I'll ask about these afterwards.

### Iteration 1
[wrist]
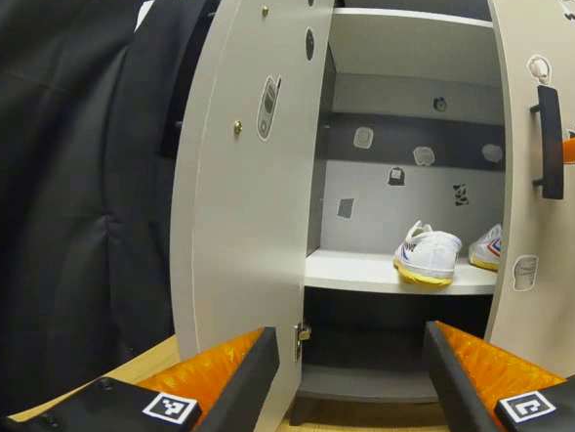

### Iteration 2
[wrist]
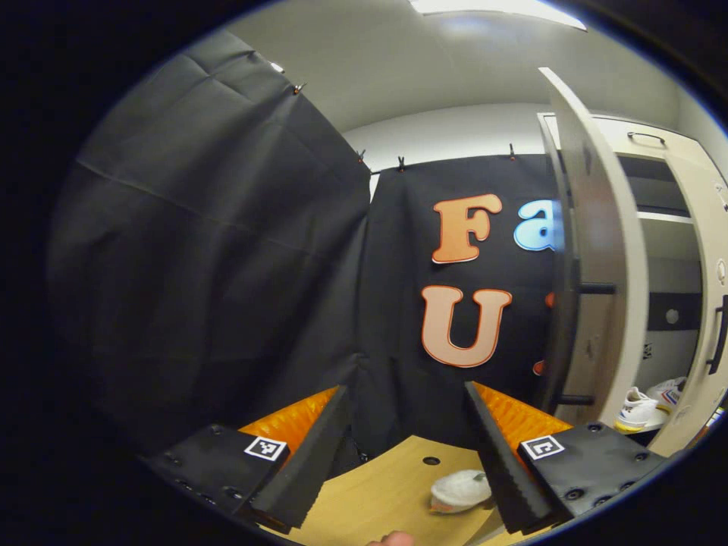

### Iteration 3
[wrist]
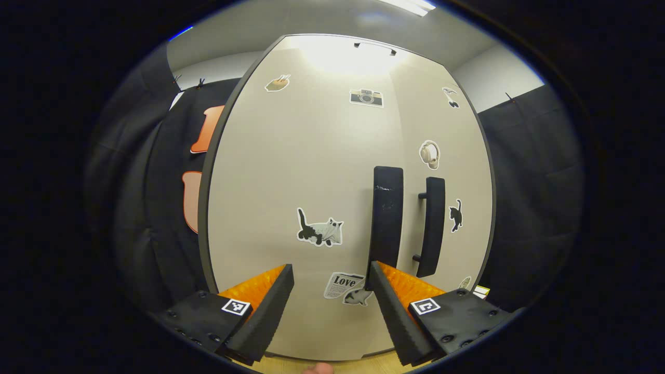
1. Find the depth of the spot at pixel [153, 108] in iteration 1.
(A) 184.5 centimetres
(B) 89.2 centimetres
B
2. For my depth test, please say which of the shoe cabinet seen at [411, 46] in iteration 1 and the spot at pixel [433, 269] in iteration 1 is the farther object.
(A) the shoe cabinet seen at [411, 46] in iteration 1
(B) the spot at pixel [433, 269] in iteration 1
A
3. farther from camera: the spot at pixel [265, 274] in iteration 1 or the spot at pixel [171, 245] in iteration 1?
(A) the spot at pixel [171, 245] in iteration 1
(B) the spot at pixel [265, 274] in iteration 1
B
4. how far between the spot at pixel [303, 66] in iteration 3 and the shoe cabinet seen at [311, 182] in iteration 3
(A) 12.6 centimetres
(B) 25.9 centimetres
B
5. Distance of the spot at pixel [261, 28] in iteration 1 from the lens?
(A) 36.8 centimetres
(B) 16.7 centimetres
B
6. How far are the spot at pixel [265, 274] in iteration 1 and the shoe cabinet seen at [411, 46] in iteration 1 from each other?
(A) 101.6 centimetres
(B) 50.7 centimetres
B
